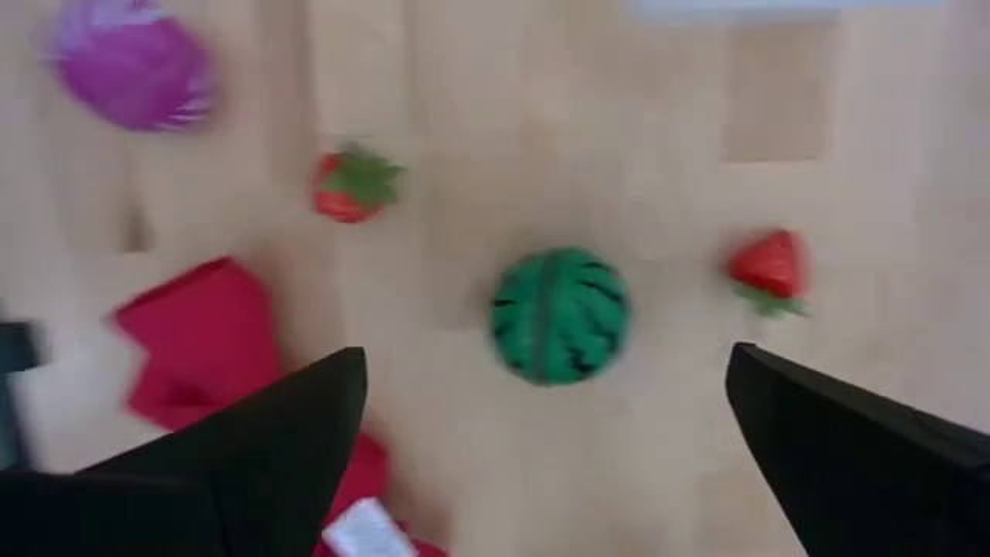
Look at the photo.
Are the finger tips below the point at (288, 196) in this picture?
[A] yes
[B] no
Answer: A
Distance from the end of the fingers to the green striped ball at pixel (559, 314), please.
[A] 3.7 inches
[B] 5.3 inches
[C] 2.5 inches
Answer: A
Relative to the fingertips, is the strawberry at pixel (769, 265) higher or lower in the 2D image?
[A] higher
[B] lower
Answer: A
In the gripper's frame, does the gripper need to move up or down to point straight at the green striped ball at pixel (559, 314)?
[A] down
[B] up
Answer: A
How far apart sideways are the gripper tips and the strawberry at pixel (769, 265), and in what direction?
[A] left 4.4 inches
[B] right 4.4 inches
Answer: B
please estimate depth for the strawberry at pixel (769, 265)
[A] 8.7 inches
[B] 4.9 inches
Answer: A
